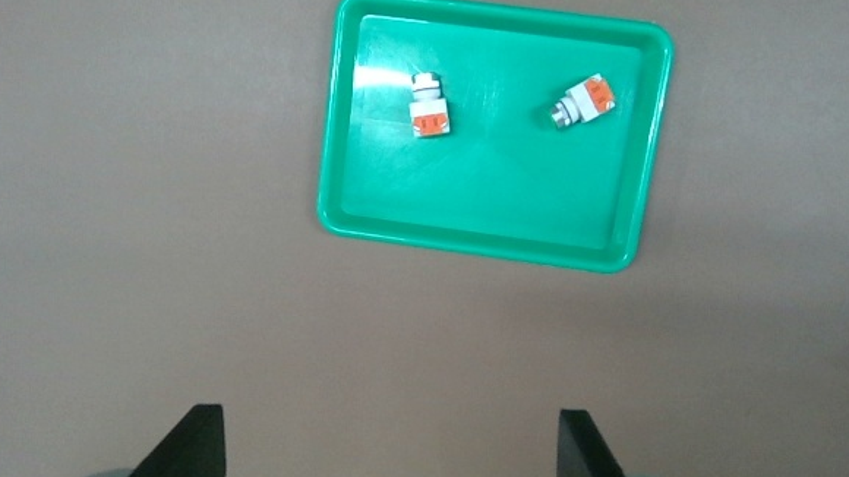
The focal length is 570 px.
Say the depth of the green tray.
A) 19 cm
B) 11 cm
C) 34 cm
D) 61 cm
Answer:
D
Tell me the width of the green tray in the real world.
A) 34 cm
B) 54 cm
Answer:
A
